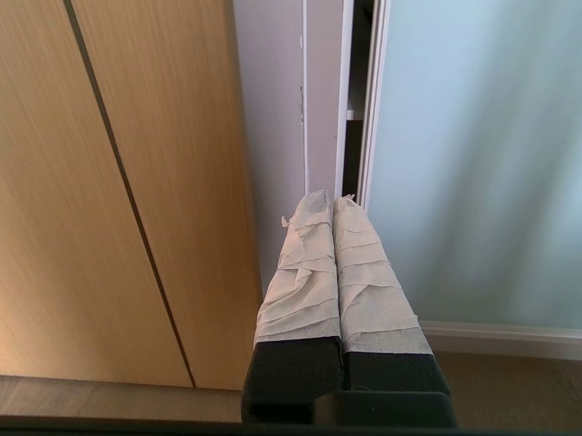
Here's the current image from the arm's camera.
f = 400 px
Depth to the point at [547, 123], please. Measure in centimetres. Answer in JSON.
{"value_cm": 60.9}

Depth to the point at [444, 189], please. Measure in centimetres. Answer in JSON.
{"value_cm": 69.8}

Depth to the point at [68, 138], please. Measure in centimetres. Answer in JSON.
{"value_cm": 42.9}

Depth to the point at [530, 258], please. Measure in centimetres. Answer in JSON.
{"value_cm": 77.7}

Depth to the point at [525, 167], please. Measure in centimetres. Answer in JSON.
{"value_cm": 65.7}

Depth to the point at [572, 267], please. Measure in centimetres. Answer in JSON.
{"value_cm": 78.3}

